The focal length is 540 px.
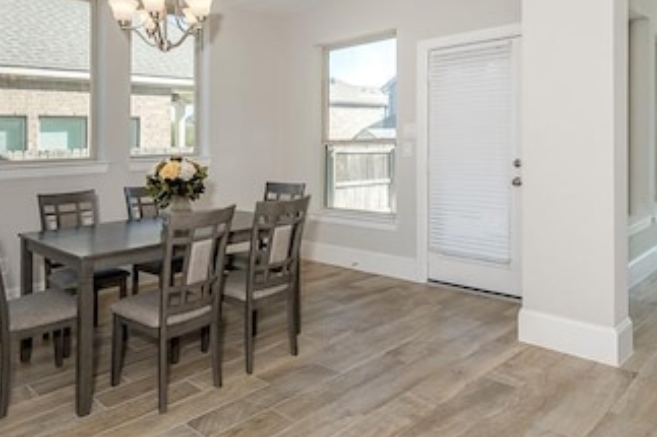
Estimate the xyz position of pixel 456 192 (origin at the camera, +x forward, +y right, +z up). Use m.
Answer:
(4.96, 1.09, 0.27)

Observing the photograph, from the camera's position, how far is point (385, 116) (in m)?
5.46

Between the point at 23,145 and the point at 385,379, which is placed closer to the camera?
the point at 385,379

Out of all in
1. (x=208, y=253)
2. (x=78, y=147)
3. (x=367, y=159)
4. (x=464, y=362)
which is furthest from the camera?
(x=367, y=159)

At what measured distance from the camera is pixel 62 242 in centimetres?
282

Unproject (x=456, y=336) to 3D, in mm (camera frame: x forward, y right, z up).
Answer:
(3901, 819, -754)

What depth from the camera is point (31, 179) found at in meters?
3.97

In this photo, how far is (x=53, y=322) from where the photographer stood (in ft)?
8.56

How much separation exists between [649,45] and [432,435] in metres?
4.62

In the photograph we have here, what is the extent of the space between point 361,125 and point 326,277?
5.32 ft

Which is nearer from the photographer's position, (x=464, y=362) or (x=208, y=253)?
(x=208, y=253)

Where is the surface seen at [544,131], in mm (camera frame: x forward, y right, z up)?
(3655, 1351, 586)

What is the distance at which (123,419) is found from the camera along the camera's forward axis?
2590 millimetres

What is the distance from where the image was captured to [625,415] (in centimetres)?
293

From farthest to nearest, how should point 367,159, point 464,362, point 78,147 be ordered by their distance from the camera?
point 367,159
point 78,147
point 464,362

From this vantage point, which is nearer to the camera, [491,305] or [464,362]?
[464,362]

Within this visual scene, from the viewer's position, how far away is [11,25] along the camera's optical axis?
3796mm

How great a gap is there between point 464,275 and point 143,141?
313 cm

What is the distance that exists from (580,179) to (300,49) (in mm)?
3389

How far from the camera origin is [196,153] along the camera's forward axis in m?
5.28

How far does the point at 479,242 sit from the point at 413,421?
242 centimetres

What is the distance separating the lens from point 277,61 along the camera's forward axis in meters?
5.94

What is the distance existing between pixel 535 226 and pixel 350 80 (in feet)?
8.87
